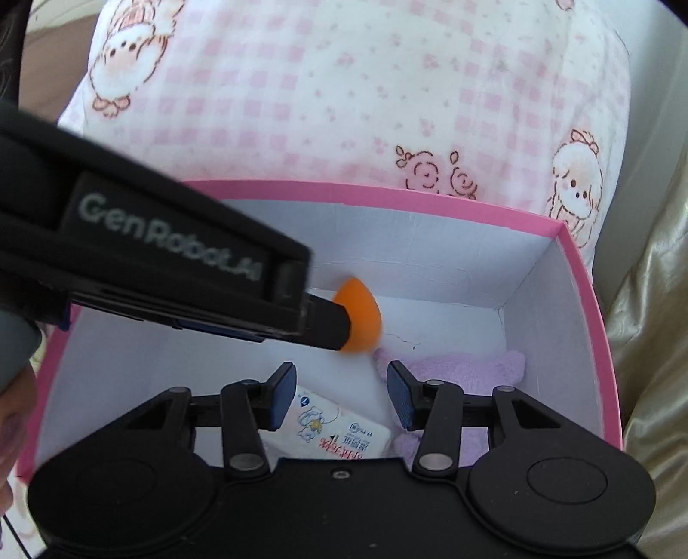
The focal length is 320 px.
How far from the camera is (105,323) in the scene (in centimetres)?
16.2

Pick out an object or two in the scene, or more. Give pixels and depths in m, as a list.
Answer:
- white tissue pack (336, 430): 0.185 m
- plush (465, 374): 0.189 m
- sponge (361, 318): 0.210 m

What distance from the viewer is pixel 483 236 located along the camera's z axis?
18.6 centimetres

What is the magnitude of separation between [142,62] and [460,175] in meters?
0.30

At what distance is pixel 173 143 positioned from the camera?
0.754ft

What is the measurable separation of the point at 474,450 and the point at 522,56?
335 mm

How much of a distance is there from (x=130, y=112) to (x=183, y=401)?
268 mm

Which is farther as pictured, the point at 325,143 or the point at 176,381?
the point at 325,143

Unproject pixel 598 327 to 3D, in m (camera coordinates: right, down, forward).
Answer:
(0.135, 0.016, 0.127)

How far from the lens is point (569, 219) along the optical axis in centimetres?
26.1

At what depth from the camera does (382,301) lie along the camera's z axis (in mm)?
259

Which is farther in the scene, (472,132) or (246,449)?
(472,132)

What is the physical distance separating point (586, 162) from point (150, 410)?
39.4cm

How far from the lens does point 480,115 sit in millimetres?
233

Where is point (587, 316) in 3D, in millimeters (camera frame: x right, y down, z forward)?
(136, 10, 136)

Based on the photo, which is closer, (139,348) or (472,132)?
(139,348)

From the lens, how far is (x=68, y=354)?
0.423ft

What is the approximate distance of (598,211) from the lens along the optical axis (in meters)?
0.26
